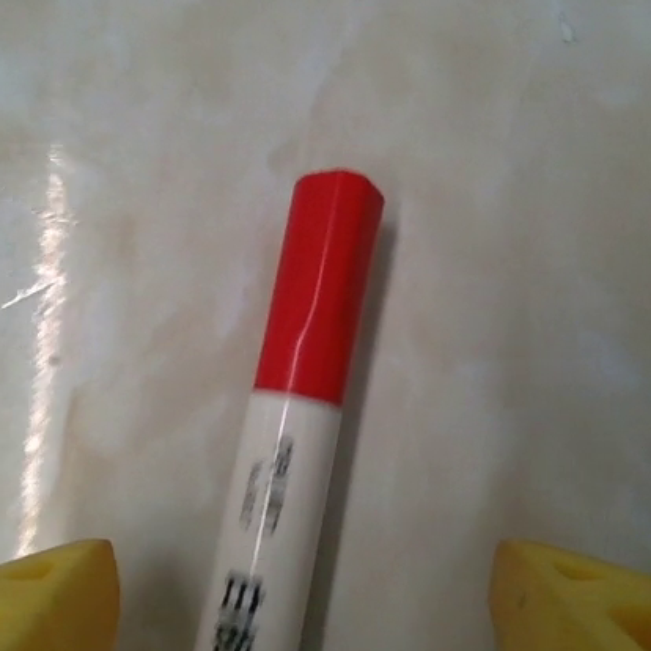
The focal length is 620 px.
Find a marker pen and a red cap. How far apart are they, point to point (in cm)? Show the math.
Marker pen: pixel (271, 554), depth ≈ 9.5 cm
Red cap: pixel (318, 279), depth ≈ 10.0 cm
Gap in the image plane ≈ 4.3 cm
Depth gap = 10.0 − 9.5 = 0.5 cm
Distance = √(gap in the image plane² + depth gap²) = √(4.3² + 0.5²) = 4.3 cm
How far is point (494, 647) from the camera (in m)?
0.106
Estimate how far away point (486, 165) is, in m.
0.121
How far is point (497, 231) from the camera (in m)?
0.119
